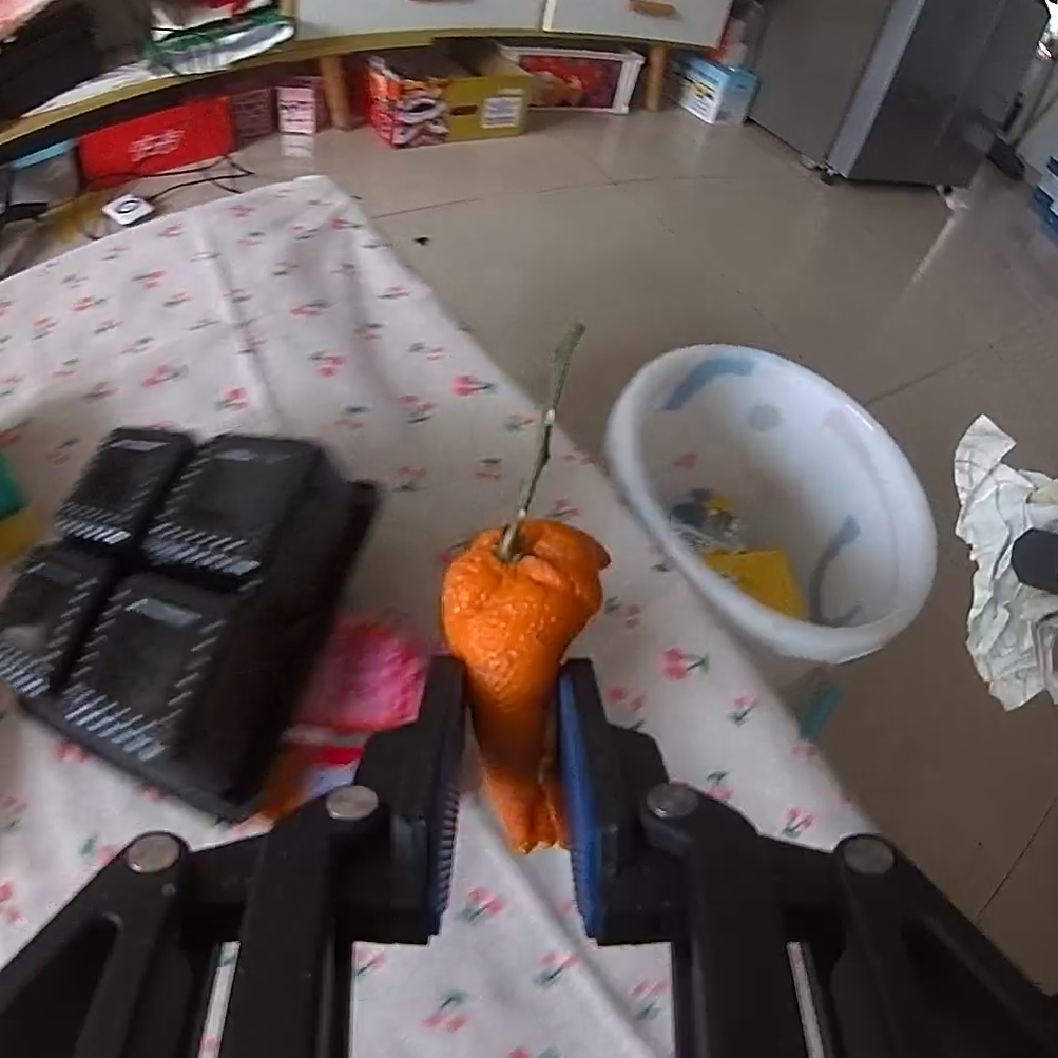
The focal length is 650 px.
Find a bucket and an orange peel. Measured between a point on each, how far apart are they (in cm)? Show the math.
Bucket: pixel (885, 487), depth ≈ 33.2 cm
Orange peel: pixel (521, 614), depth ≈ 11.6 cm
Offset in the image plane ≈ 21.9 cm
Depth offset = 33.2 - 11.6 = 21.6 cm
Total distance = sqrt(offset in the image plane^2 + depth offset^2) = sqrt(21.9^2 + 21.6^2) = 30.8 cm
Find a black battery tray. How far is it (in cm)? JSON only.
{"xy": [178, 593], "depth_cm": 15.3}
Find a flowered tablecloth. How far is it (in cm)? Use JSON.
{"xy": [220, 361], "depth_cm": 26.6}
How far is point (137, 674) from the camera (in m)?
0.14
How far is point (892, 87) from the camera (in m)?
1.00
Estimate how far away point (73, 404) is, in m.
0.24
